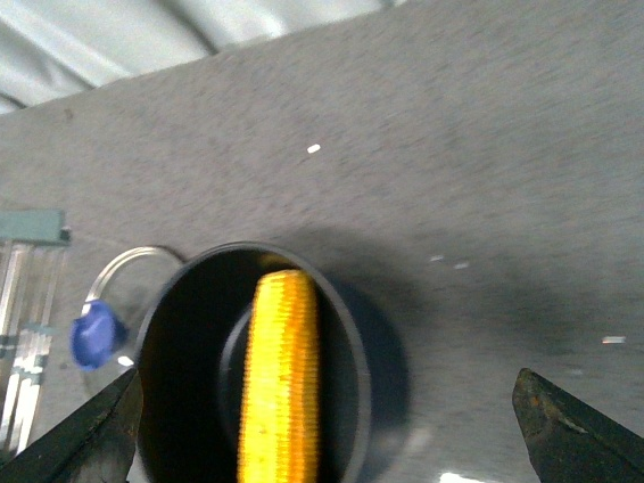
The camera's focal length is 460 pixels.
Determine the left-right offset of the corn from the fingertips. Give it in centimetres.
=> 1.0 centimetres left.
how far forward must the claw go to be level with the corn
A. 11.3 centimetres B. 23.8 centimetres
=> A
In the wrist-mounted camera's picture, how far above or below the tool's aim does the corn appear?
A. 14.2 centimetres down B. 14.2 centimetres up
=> A
